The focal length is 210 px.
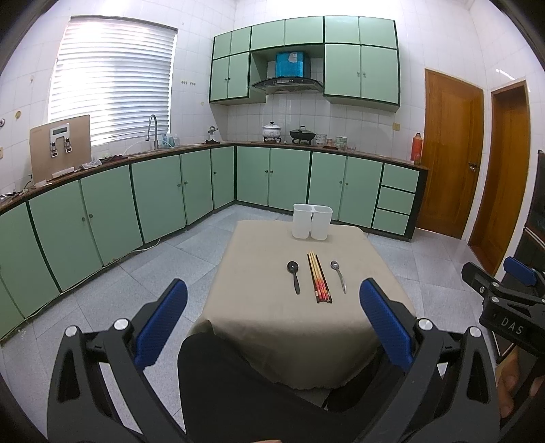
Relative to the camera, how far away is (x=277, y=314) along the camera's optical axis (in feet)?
1.54

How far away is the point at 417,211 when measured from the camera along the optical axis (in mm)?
1717

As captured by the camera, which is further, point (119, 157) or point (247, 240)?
point (119, 157)

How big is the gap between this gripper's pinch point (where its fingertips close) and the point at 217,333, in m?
0.41

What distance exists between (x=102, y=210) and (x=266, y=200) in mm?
1759

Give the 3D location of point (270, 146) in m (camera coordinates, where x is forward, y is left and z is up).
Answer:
(2.173, 0.038, 0.835)

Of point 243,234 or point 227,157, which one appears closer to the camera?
point 243,234

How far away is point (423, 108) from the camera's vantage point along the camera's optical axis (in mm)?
1689

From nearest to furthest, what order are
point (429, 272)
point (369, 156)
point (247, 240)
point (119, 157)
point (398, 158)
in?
1. point (247, 240)
2. point (119, 157)
3. point (429, 272)
4. point (369, 156)
5. point (398, 158)

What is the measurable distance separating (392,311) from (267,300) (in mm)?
461

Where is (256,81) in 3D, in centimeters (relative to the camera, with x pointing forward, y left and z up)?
(218.8, 21.9, 177.3)

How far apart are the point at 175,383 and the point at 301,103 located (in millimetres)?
2894

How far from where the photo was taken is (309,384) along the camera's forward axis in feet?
1.90

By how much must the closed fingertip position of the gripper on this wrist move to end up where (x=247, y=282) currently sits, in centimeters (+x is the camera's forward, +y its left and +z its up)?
(44.5, 7.5, -13.3)

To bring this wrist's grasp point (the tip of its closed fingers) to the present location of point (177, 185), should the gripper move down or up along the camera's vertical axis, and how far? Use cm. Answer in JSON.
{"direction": "up", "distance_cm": 36.5}

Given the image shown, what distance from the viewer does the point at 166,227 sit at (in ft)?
5.53

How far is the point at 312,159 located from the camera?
6.651 ft

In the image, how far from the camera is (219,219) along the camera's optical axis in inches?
85.80

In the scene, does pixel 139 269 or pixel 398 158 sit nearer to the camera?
pixel 139 269

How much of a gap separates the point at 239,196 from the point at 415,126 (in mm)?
2343

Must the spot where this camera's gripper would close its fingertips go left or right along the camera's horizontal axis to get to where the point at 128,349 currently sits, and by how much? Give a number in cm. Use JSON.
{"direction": "left", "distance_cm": 6.0}

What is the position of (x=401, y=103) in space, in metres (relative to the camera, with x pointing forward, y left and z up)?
(1.800, -1.486, 1.396)

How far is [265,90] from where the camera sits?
90.10 inches

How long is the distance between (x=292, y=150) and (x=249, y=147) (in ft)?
1.73

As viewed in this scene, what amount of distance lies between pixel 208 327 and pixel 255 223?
0.56m

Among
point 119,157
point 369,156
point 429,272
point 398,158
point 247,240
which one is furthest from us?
point 398,158

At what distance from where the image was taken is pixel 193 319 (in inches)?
38.37
